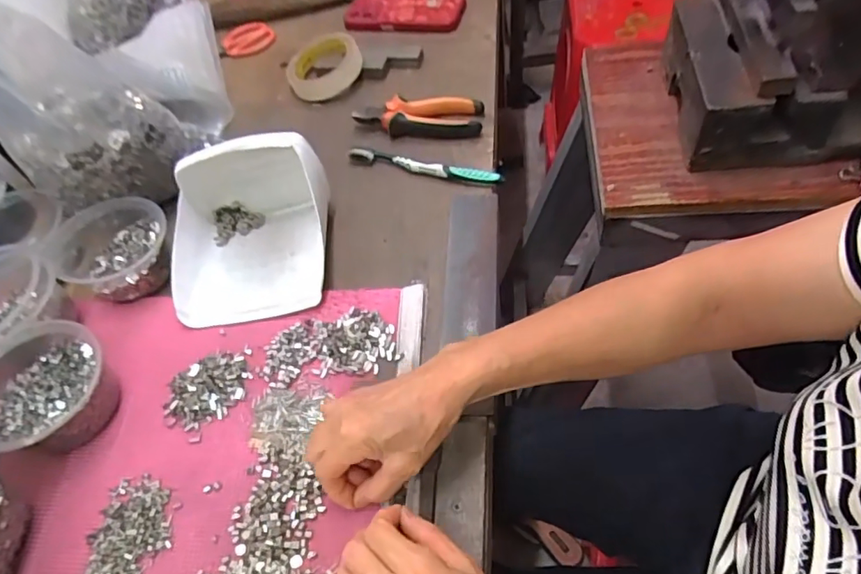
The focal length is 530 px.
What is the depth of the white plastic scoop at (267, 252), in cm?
52.1
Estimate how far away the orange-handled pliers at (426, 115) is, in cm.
61.9
